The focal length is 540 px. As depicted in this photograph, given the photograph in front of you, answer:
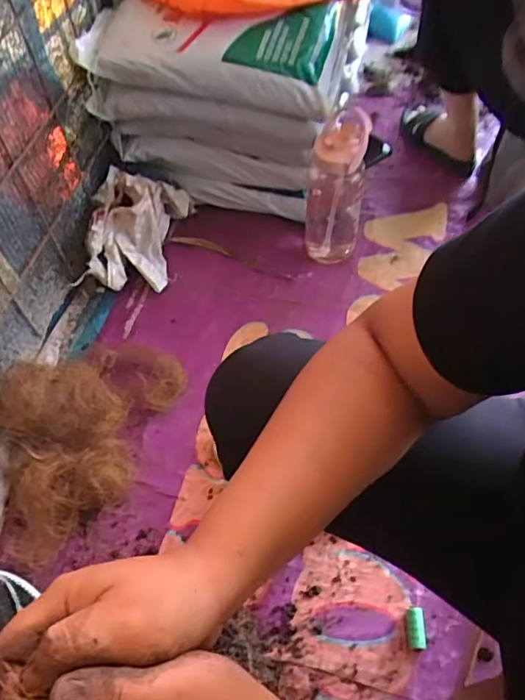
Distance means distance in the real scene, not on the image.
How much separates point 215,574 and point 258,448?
0.283 feet

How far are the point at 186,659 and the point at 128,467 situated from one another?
660 mm

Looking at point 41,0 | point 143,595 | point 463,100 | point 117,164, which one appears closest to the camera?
point 143,595

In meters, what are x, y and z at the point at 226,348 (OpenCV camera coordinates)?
(-0.071, -0.002, 1.085)

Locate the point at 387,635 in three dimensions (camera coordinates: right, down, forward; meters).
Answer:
(0.177, 0.405, 0.771)

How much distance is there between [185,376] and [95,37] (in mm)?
633

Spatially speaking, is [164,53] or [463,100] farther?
[463,100]

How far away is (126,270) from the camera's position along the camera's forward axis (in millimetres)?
1110

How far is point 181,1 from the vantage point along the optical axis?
988 mm

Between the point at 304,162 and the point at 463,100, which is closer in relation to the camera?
the point at 304,162

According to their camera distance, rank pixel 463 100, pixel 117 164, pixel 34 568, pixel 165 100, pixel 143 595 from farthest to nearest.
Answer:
1. pixel 463 100
2. pixel 117 164
3. pixel 165 100
4. pixel 34 568
5. pixel 143 595

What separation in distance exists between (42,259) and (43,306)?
0.090m

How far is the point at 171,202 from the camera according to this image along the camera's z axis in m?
1.183

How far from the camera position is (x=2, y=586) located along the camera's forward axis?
69.1cm

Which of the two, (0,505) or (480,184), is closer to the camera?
(0,505)

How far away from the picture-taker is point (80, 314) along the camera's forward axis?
44.39 inches

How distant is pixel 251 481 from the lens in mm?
320

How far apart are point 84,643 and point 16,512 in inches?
26.69

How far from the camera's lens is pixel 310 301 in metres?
1.124

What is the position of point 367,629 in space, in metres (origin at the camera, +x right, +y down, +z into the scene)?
(0.150, 0.399, 0.777)

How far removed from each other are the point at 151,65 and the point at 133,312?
461 millimetres

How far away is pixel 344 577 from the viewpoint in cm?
81.8

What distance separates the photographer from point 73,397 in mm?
878
